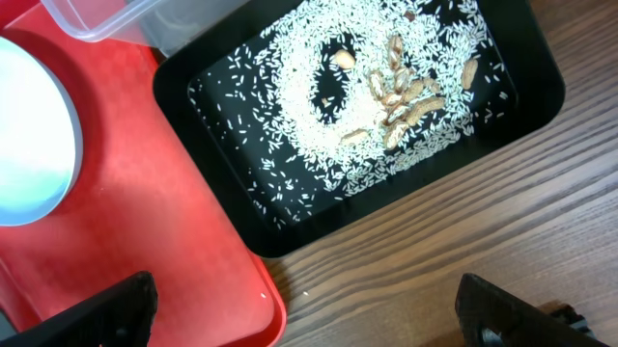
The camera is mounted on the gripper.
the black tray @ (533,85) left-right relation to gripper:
right
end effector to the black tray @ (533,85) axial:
0.175 m
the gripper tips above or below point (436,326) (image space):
above
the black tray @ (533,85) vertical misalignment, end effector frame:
up by 0.034 m
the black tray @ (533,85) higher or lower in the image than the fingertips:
higher
